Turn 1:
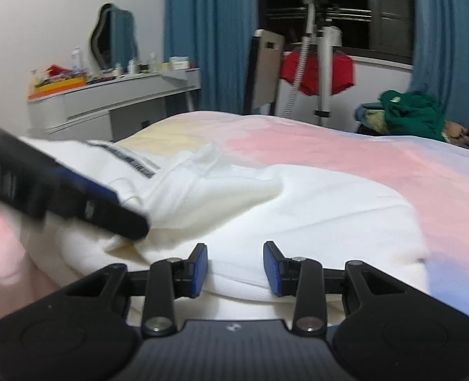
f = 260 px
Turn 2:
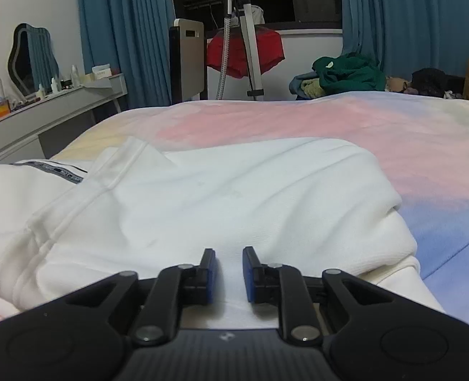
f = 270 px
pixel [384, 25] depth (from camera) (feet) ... 4
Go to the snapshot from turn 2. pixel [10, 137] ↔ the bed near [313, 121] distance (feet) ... 4
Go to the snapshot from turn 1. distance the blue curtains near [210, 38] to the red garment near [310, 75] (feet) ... 3
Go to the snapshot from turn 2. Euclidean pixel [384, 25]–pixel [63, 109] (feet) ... 6
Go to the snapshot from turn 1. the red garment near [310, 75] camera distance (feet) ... 4
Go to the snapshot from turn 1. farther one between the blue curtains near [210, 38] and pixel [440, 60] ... blue curtains near [210, 38]
